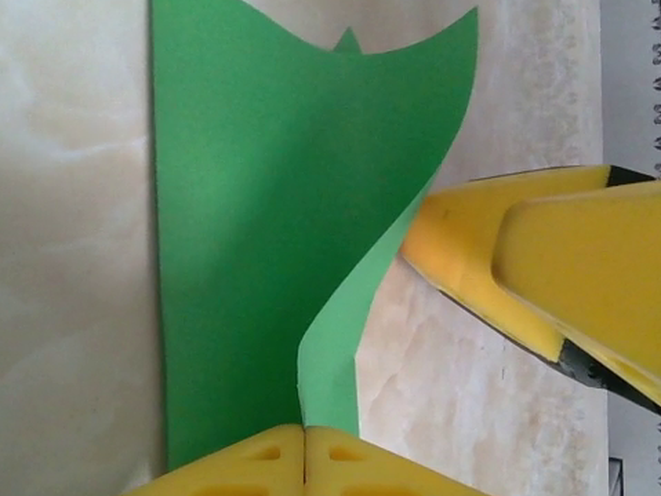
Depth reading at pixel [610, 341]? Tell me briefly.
Estimated at 3.4 in.
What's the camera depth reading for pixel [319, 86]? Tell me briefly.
5.1 in from the camera.
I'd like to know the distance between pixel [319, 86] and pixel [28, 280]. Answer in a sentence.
I'd say 3.1 in.
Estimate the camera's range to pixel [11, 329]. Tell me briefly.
Maybe 2.9 in.
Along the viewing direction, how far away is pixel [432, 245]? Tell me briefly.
Somewhere near 5.7 in.
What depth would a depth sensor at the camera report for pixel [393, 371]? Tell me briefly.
Roughly 6.7 in.
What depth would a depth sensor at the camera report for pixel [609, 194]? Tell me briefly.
Roughly 3.6 in from the viewpoint.
